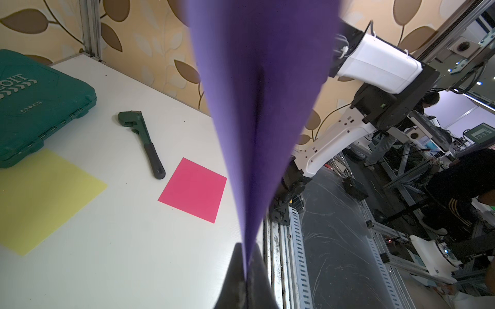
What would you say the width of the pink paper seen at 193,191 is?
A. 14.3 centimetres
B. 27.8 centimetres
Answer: A.
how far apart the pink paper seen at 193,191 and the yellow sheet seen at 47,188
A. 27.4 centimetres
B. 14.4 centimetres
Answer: A.
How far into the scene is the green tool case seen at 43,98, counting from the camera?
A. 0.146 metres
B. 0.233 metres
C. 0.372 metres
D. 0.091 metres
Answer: C.
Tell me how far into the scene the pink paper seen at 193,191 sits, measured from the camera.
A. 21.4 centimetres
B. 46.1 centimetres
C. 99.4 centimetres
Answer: B.
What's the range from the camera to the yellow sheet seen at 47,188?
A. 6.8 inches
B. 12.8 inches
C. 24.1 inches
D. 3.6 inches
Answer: B.
